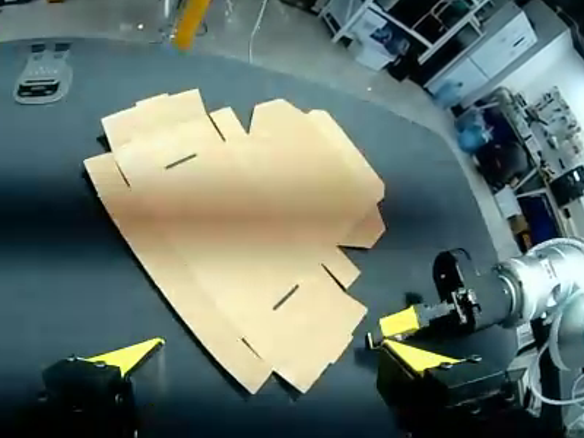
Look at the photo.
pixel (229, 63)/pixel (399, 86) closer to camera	pixel (229, 63)
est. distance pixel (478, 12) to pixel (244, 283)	440 cm
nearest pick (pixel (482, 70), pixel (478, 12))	pixel (478, 12)
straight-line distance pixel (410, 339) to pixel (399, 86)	330 cm
